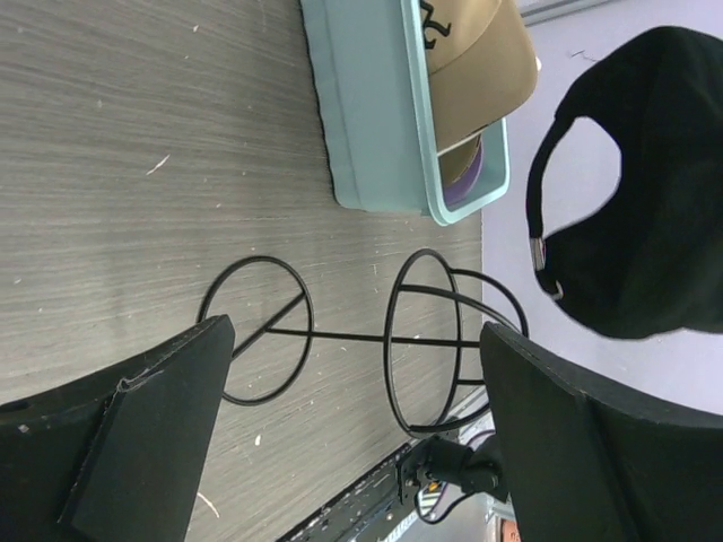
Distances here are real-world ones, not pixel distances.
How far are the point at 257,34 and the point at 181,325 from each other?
0.280 metres

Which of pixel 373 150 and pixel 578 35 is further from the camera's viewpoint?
pixel 578 35

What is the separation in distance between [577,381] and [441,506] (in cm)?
74.1

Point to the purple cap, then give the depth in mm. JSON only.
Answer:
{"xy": [463, 189], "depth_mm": 484}

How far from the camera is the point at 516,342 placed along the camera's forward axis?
0.116 meters

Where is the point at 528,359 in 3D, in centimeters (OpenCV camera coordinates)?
(4.0, 2.1, 10.5)

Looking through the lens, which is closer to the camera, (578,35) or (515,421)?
(515,421)

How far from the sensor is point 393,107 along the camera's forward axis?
0.414 metres

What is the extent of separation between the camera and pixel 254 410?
1.408ft

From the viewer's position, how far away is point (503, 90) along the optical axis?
397 mm

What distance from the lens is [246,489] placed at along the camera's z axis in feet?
1.387

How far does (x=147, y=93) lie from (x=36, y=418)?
33.8 cm

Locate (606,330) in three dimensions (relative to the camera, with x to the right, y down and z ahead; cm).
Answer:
(15.9, 3.7, 28.6)

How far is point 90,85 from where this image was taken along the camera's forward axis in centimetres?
30.3

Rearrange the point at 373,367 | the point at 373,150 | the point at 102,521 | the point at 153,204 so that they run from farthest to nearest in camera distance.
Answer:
the point at 373,367, the point at 373,150, the point at 153,204, the point at 102,521

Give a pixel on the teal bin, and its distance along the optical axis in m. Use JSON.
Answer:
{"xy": [363, 101], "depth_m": 0.436}

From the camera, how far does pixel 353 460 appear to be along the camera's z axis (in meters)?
0.559

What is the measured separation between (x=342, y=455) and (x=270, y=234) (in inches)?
11.41

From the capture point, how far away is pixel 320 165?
495 mm

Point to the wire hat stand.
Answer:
(327, 333)

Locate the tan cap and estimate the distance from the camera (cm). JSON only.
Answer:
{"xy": [486, 68], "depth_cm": 40.3}
